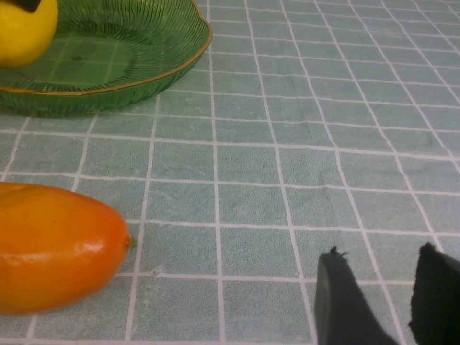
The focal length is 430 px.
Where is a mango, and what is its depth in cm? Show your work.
Pixel: (7, 244)
Endpoints: (7, 314), (17, 183)
Span in pixels = √((17 − 7)² + (314 − 183)²) = 131 px
True span ≈ 6.2 cm
Depth = focal length × true span / span in pixels = 430 × 6.2 / 131 = 20.4 cm
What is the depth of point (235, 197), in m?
0.295
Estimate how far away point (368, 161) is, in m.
0.335
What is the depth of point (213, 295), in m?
0.238
